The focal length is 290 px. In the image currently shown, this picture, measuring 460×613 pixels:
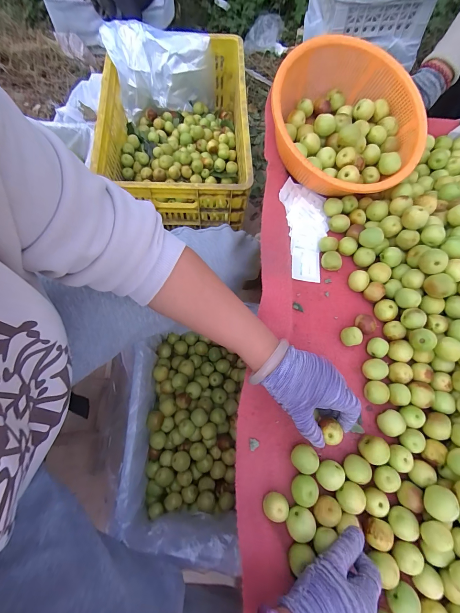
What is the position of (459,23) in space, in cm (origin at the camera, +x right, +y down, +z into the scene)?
(42.5, -52.4, 52.8)

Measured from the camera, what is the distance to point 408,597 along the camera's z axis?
1.069ft

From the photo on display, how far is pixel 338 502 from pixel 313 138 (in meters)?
0.542

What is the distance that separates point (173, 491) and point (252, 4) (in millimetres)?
1950

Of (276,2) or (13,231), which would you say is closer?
(13,231)

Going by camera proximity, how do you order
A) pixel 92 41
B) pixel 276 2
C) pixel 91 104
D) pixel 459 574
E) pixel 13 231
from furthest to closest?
1. pixel 276 2
2. pixel 92 41
3. pixel 91 104
4. pixel 459 574
5. pixel 13 231

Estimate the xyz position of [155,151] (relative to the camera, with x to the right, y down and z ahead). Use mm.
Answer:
(-206, -425, 785)

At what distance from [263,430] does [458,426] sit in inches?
10.29

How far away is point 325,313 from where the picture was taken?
457 mm

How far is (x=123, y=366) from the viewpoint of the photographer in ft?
1.934

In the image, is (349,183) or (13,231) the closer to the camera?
(13,231)

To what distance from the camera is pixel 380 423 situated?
398 millimetres

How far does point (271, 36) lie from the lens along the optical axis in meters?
1.294

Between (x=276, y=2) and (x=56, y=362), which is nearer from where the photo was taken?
(x=56, y=362)

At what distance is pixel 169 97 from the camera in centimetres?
86.1

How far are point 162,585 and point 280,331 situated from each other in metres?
0.354

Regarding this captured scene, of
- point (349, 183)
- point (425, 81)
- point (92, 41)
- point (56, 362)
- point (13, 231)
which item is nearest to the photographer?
point (13, 231)

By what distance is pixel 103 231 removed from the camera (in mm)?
268

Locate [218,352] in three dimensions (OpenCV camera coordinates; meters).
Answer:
(-0.027, 0.108, 0.665)

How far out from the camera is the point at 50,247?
245 mm

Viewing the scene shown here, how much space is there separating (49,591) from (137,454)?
223mm

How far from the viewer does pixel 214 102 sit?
966mm

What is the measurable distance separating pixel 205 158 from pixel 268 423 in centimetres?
71.5
